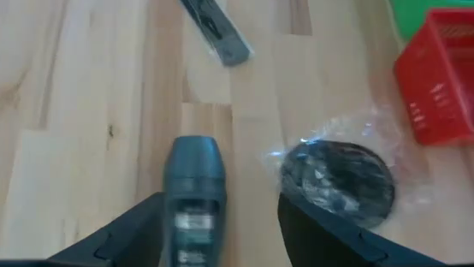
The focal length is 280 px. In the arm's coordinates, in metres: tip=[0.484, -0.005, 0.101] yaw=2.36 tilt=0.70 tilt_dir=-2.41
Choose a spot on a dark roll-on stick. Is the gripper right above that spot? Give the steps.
Dark roll-on stick: at (193, 215)
Going straight down, the gripper lands at: (213, 226)
Offset right in the picture ~ -0.013 m
Offset up in the picture ~ 0.007 m
Picture right, in the arm's axes = (cos(yaw), sin(yaw)) = (cos(2.36), sin(2.36)) = (-0.710, 0.704)
Picture up, in the arm's axes = (-sin(yaw), cos(yaw)) = (-0.704, -0.710)
Move = offset right * picture right + offset up * picture up = -0.013 * (-0.710, 0.704) + 0.007 * (-0.704, -0.710) = (0.004, -0.014) m
New position = tip + move = (0.484, -0.005) + (0.004, -0.014) = (0.488, -0.019) m
Distance to move = sqrt(0.004**2 + (-0.014)**2) = 0.015 m
Lined up (within 0.02 m)? 0.015 < 0.02, so yes
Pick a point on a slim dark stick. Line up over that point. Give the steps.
Slim dark stick: at (213, 33)
Going straight down, the gripper lands at: (213, 226)
Offset right in the picture ~ 0.006 m
Offset up in the picture ~ 0.183 m
Picture right, in the arm's axes = (cos(yaw), sin(yaw)) = (cos(2.36), sin(2.36)) = (-0.710, 0.704)
Picture up, in the arm's axes = (-sin(yaw), cos(yaw)) = (-0.704, -0.710)
Move = offset right * picture right + offset up * picture up = 0.006 * (-0.710, 0.704) + 0.183 * (-0.704, -0.710) = (-0.133, -0.126) m
New position = tip + move = (0.484, -0.005) + (-0.133, -0.126) = (0.351, -0.131) m
Distance to move = sqrt((-0.133)**2 + (-0.126)**2) = 0.183 m
Lined up to begin with (within 0.02 m)? 0.183 >= 0.02, so no
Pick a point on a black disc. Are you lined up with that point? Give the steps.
Black disc: at (339, 175)
Going straight down, the gripper lands at: (213, 226)
Offset right in the picture ~ 0.108 m
Offset up in the picture ~ 0.045 m
Picture right, in the arm's axes = (cos(yaw), sin(yaw)) = (cos(2.36), sin(2.36)) = (-0.710, 0.704)
Picture up, in the arm's axes = (-sin(yaw), cos(yaw)) = (-0.704, -0.710)
Move = offset right * picture right + offset up * picture up = 0.108 * (-0.710, 0.704) + 0.045 * (-0.704, -0.710) = (-0.108, 0.044) m
New position = tip + move = (0.484, -0.005) + (-0.108, 0.044) = (0.376, 0.039) m
Distance to move = sqrt((-0.108)**2 + 0.044**2) = 0.117 m
Lined up (within 0.02 m)? 0.117 >= 0.02, so no
